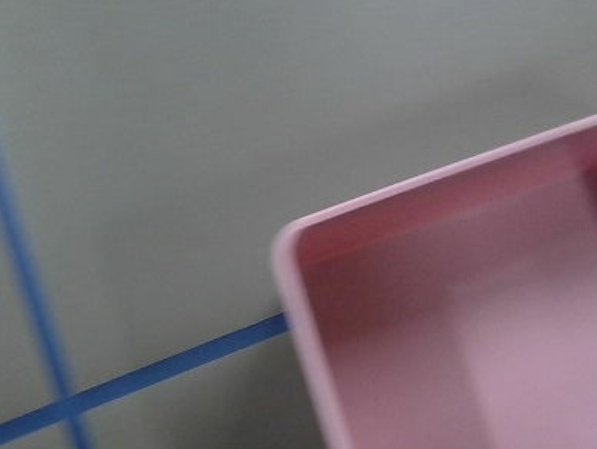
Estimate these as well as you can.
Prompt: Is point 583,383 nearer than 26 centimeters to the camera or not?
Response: no

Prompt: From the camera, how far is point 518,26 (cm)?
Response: The depth is 39.4 centimeters.

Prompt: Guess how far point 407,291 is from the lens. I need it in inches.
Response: 14.4 inches.

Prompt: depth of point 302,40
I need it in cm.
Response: 38.8 centimeters or so.

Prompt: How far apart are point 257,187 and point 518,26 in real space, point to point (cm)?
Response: Around 16.5 centimeters.

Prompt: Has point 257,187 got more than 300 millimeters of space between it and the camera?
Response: yes

